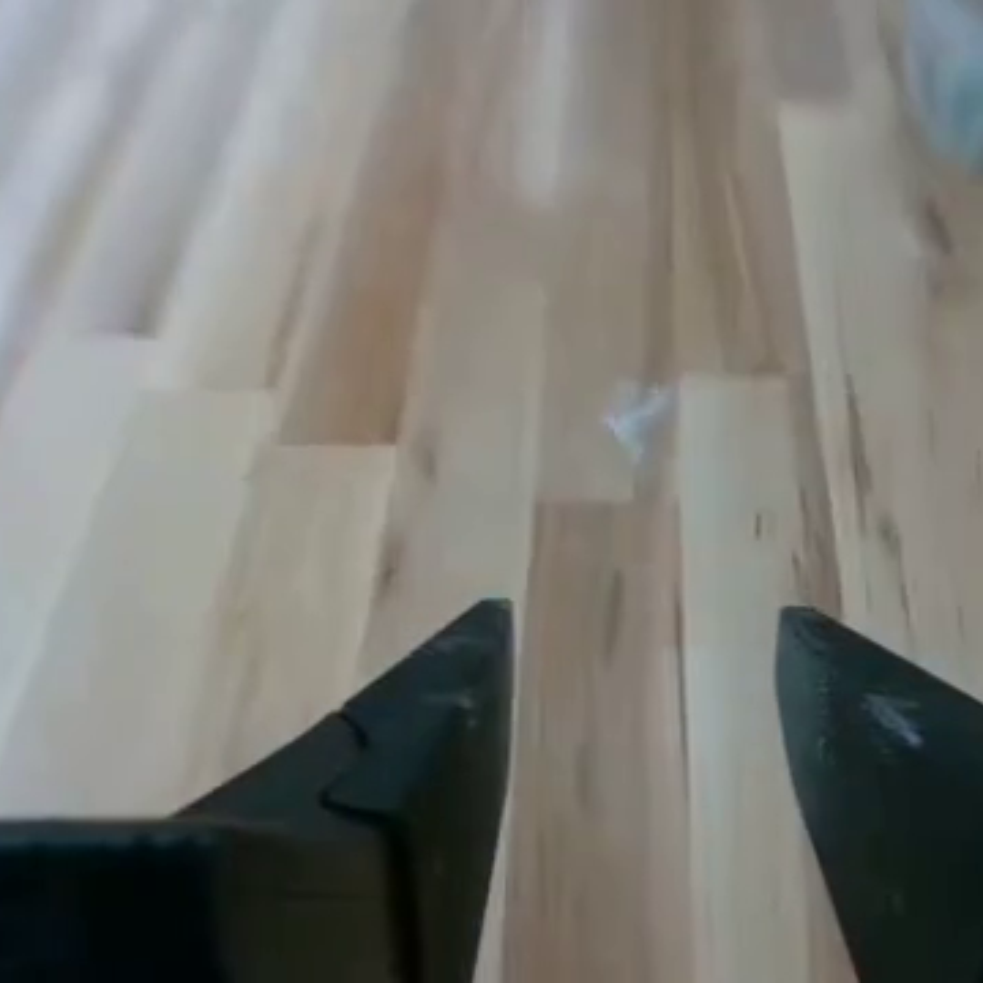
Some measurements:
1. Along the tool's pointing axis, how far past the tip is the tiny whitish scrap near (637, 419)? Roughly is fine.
About 7 inches.
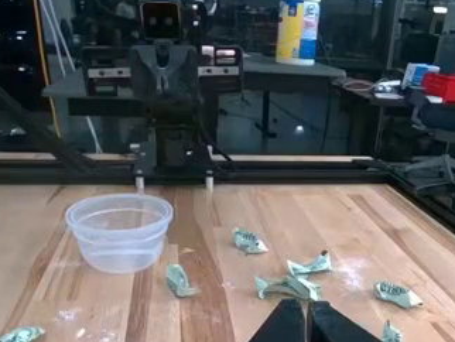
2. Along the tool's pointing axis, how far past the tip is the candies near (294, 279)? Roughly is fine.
About 12 inches.
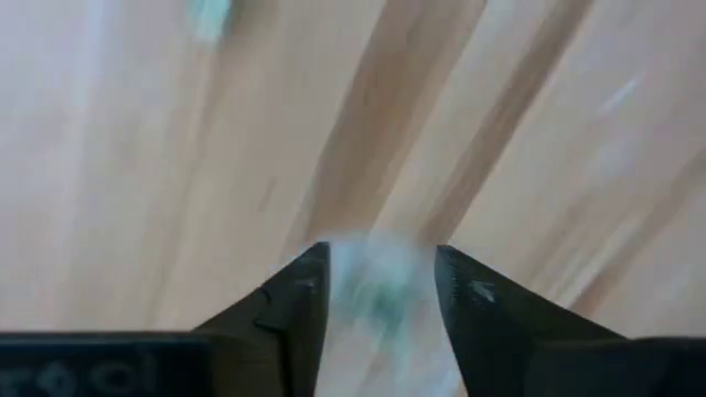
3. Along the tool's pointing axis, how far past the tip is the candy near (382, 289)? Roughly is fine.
About 4 inches.
